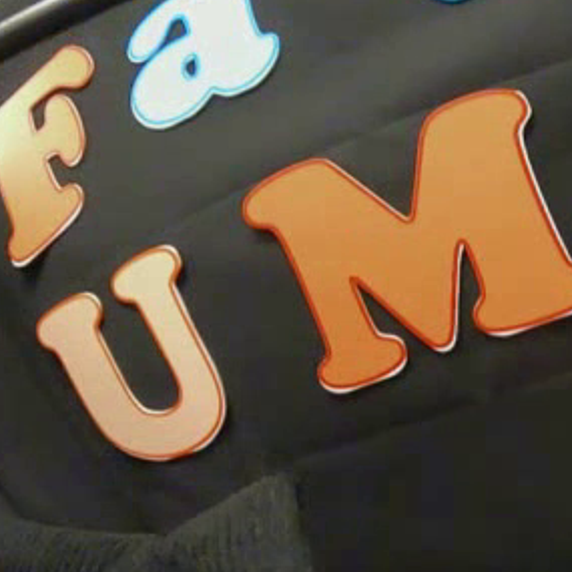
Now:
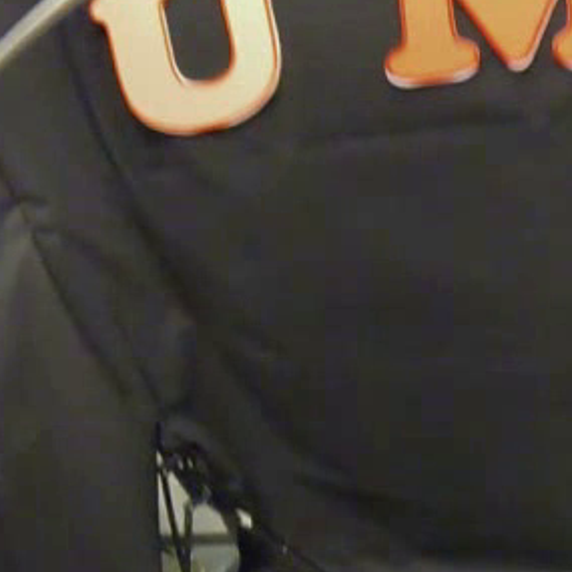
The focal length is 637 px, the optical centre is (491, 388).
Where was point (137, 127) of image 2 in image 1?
[119, 454]
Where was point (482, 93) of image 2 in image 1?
[421, 381]
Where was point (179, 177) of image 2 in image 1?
[175, 498]
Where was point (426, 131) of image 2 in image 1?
[380, 432]
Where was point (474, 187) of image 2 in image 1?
[443, 472]
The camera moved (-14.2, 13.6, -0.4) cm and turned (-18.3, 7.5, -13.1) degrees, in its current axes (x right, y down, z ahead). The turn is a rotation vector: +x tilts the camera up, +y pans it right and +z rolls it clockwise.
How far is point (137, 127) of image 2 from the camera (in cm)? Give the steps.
Same point in image 1: (119, 454)
Lens distortion: too large to triangulate
Depth by eye ≈ 76.1 cm
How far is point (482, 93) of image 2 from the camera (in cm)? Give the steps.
Same point in image 1: (421, 381)
Lens distortion: too large to triangulate
Depth by eye ≈ 72.2 cm
